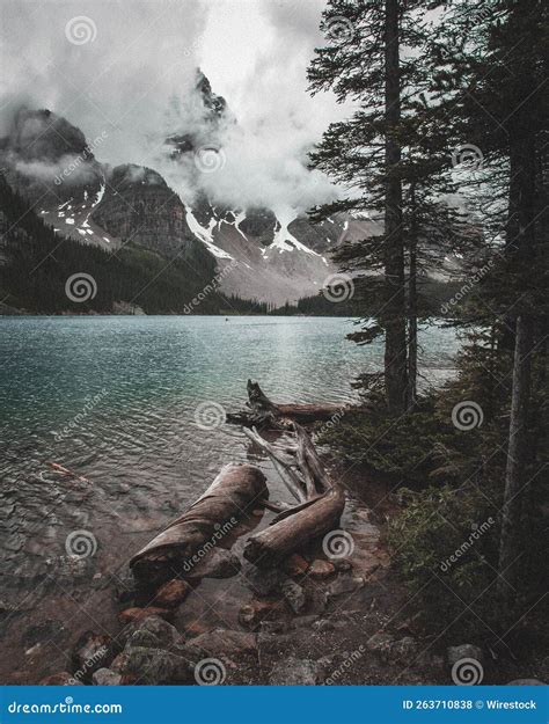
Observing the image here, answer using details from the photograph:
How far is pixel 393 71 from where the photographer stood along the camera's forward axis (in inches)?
476

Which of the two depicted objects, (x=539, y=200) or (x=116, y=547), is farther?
(x=116, y=547)

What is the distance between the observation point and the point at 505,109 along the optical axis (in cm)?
438

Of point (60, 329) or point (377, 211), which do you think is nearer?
point (377, 211)

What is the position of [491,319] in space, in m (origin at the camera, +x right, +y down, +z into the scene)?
(3.24, -0.64, 6.02)

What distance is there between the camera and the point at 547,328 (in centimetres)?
525

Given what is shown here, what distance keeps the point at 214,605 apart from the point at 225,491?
132 inches

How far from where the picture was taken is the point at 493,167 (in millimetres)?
5102

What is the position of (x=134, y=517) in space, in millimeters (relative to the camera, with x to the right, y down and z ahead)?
(-3497, 3889, 10117)

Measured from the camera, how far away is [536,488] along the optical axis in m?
5.55

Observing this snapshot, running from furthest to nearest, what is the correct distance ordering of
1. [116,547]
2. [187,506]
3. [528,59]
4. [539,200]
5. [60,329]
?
[60,329] > [187,506] > [116,547] > [539,200] > [528,59]

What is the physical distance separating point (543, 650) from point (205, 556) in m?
5.71

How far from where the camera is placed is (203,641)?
18.9 ft

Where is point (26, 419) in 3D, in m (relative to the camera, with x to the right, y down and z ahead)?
(-11.50, 2.68, 18.69)

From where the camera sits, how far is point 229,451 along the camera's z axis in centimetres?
1538

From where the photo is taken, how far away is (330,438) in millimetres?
12609

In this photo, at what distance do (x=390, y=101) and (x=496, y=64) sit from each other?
9146 millimetres

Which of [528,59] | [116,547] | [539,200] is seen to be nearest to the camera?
[528,59]

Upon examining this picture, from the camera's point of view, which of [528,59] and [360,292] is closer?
[528,59]

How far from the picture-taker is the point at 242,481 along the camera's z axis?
35.1 ft

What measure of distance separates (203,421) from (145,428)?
271cm

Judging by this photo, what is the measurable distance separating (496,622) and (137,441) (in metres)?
13.6

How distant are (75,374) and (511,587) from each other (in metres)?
31.6
